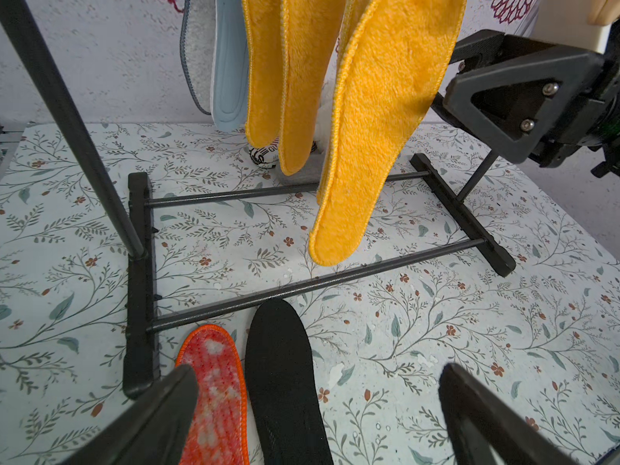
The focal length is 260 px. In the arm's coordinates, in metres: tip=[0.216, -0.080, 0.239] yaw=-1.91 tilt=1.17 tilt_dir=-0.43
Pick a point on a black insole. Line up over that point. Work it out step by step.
Black insole: at (285, 383)
Where the gripper would land: (282, 429)
Offset right in the image ≈ -0.001 m
Offset up in the image ≈ 0.040 m
Image right, in the arm's axes = (cos(yaw), sin(yaw)) = (cos(-1.91), sin(-1.91)) = (-0.333, -0.943)
Image up, in the arm's axes = (-sin(yaw), cos(yaw)) = (0.943, -0.333)
Move = offset right · image right + offset up · image up = -0.001 · (-0.333, -0.943) + 0.040 · (0.943, -0.333) = (0.038, -0.012) m
Goal = tip + move = (0.216, -0.080) + (0.038, -0.012) = (0.254, -0.092) m
Length of the move = √(0.038² + (-0.012)²) = 0.040 m
Lined up before the move (within 0.02 m)? 0.040 ≥ 0.02, so no
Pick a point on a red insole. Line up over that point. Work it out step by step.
Red insole: at (212, 394)
Where the gripper would land: (282, 429)
Offset right in the image ≈ -0.039 m
Offset up in the image ≈ -0.004 m
Image right, in the arm's axes = (cos(yaw), sin(yaw)) = (cos(-1.91), sin(-1.91)) = (-0.333, -0.943)
Image up, in the arm's axes = (-sin(yaw), cos(yaw)) = (0.943, -0.333)
Move = offset right · image right + offset up · image up = -0.039 · (-0.333, -0.943) + (-0.004) · (0.943, -0.333) = (0.009, 0.038) m
Goal = tip + move = (0.216, -0.080) + (0.009, 0.038) = (0.225, -0.042) m
Length of the move = √(0.009² + 0.038²) = 0.039 m
Lined up before the move (within 0.02 m)? 0.039 ≥ 0.02, so no
